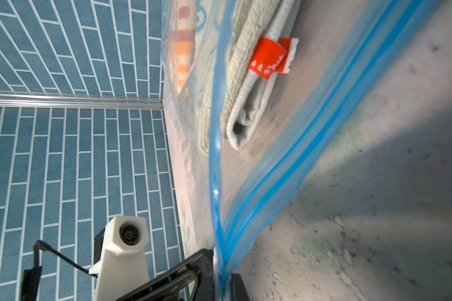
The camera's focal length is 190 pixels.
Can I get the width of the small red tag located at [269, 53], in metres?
Approximately 0.014 metres.
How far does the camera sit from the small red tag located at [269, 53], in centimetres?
The depth is 9.5 centimetres.
